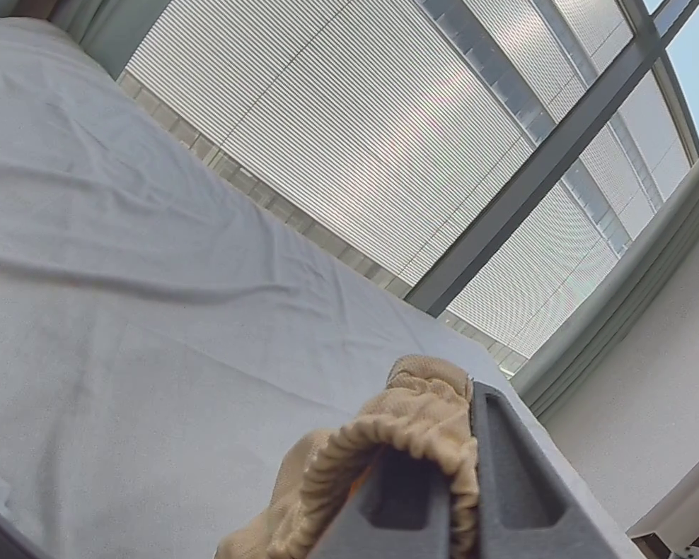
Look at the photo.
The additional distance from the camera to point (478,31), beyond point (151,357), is 60 centimetres.
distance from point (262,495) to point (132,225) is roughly 44 centimetres
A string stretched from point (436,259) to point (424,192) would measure 30 centimetres.
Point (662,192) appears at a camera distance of 144 centimetres.
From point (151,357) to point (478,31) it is 132 centimetres.
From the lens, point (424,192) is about 133 centimetres away.
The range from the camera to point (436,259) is 149 centimetres.
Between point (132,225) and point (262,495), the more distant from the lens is point (132,225).
